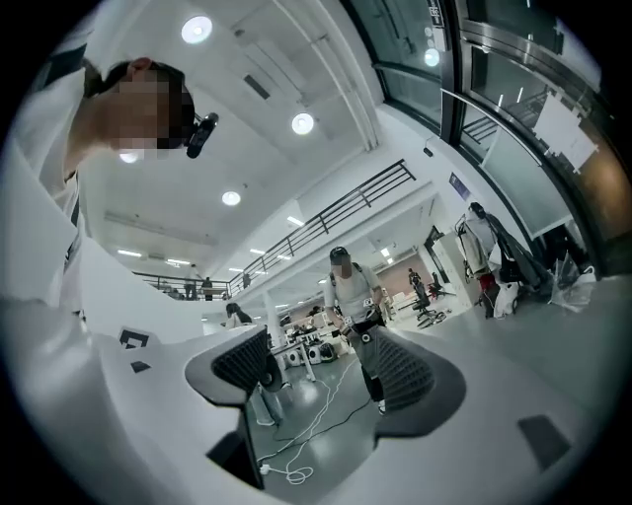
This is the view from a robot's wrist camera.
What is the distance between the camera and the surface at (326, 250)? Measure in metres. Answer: Roughly 3.78 metres.
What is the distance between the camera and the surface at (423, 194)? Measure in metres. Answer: Roughly 2.78 metres.
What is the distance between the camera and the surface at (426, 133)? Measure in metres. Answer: Roughly 1.91 metres.
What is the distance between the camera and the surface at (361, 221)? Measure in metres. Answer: Roughly 3.36 metres.
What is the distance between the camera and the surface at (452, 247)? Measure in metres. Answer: Roughly 2.67 metres.
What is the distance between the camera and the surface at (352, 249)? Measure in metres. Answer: Roughly 3.93 metres.
